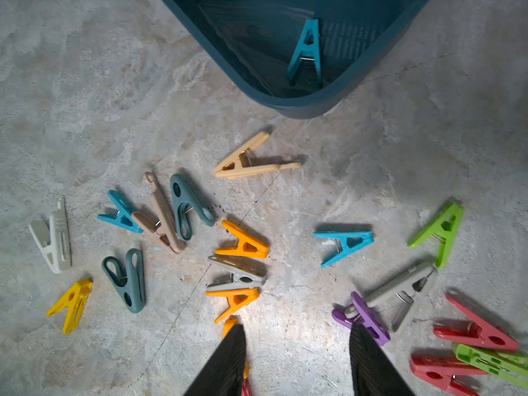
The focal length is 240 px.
<question>Suppose you drive the end effector forward by 9 cm. Would you still come up short of the red clothespin @ (437, 371)? Reply YES or NO.</question>
<answer>NO.</answer>
<question>Give me the in-plane correction for aiming the gripper at the red clothespin @ (437, 371). In centimetres, please. Reply in plain English.</question>
<answer>Adjust 11.5 cm to the right and 10.5 cm down.</answer>
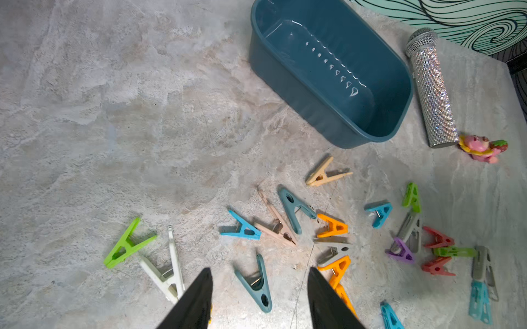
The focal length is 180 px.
<question>Suppose you drive the end effector forward by 5 cm. Would you still come up short of the green clothespin @ (116, 257)? Reply YES or NO.</question>
<answer>YES.</answer>
<question>Give me the in-plane correction for aiming the gripper at the dark teal storage box @ (321, 57). In centimetres, please. Reply in plain English.</question>
<answer>Adjust 10.7 cm to the right and 10.2 cm up.</answer>
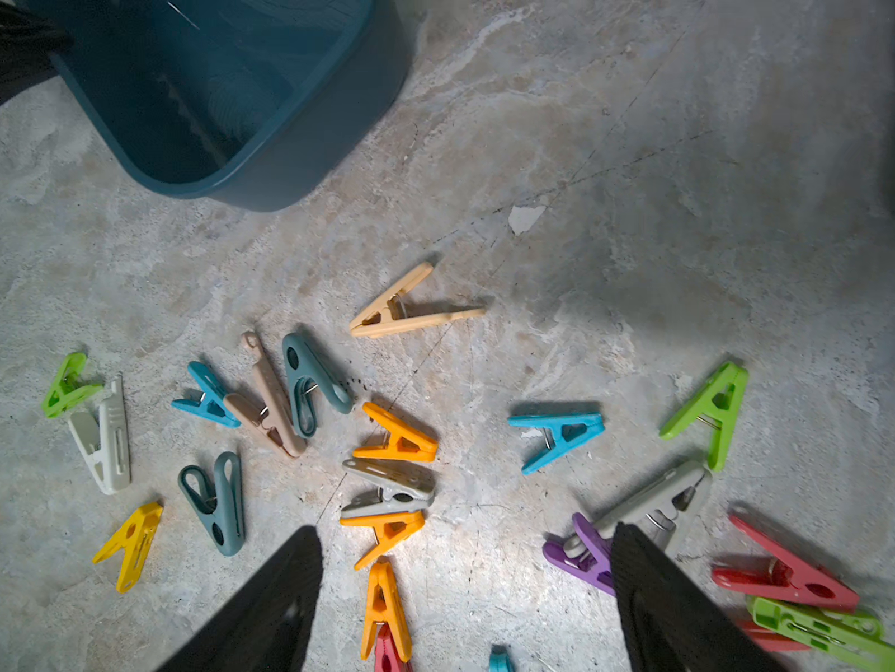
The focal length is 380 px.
<question>Suppose you drive the end effector forward by 20 cm. Would you still come up short of the orange pin @ (410, 444)? Reply YES or NO.</question>
<answer>NO.</answer>
<question>Give me the in-plane correction for aiming the gripper at the purple clothespin @ (589, 568). In centimetres, please. Reply in plain English.</question>
<answer>Adjust 6.7 cm to the right and 9.7 cm down.</answer>
